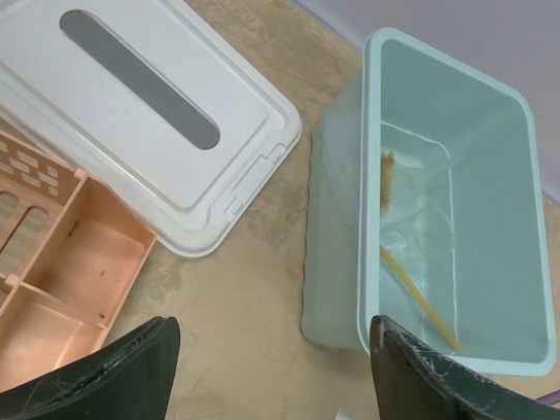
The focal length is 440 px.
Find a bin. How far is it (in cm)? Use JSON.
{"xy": [424, 110], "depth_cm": 48.0}
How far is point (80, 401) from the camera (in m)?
0.080
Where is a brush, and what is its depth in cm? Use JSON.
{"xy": [390, 156], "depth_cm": 53.2}
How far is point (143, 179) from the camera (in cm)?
38.7
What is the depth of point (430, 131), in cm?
51.7
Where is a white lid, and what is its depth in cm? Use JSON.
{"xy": [63, 62], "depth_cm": 37.6}
